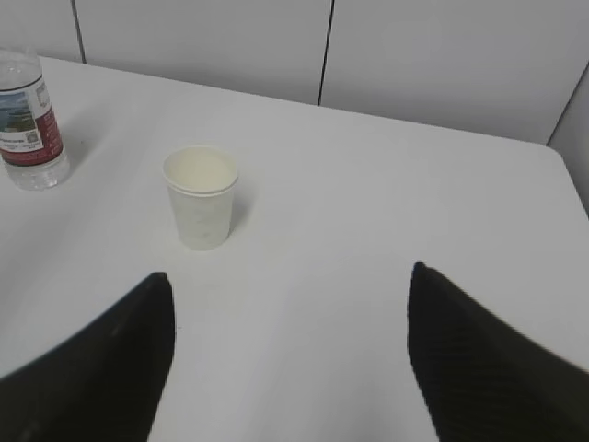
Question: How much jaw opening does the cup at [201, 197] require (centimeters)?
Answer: 6.2 cm or so.

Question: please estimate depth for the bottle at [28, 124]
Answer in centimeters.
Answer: Around 46.4 cm.

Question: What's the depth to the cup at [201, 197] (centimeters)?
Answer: Somewhere near 41.3 cm.

